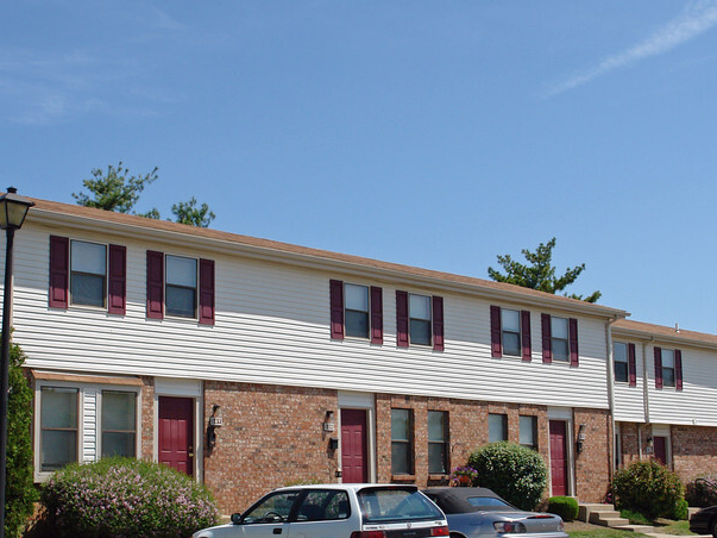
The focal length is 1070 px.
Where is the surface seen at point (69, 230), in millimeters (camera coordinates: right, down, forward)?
(-5714, -753, 21090)

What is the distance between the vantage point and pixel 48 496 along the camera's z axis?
19334 millimetres

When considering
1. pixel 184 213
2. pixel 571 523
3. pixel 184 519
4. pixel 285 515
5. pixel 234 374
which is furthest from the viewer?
pixel 184 213

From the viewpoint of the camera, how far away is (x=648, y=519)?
3099 centimetres

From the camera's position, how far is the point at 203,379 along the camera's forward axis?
22555 mm

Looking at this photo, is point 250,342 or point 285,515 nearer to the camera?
point 285,515

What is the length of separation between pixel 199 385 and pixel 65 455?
10.9ft

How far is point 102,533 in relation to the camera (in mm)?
18962

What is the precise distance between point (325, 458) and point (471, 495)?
309 inches

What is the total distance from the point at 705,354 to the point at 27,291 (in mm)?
27211

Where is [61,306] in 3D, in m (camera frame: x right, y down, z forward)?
(-5.78, 0.73, 20.63)

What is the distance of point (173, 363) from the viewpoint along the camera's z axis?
2206cm

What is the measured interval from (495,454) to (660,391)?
39.3 feet

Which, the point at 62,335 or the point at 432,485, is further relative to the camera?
the point at 432,485

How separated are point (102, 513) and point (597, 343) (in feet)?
61.6

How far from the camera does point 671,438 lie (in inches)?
1464

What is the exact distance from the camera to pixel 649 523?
30409 millimetres

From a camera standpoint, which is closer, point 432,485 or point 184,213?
point 432,485

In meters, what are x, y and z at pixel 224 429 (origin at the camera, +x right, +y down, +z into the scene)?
(-2.89, 3.44, 22.68)

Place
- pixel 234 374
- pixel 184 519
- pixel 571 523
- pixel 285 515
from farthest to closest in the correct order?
pixel 571 523 > pixel 234 374 > pixel 184 519 > pixel 285 515

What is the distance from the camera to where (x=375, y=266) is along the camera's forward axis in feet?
86.6

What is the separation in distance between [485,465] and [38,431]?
12.0 metres

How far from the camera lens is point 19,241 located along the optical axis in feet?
66.6
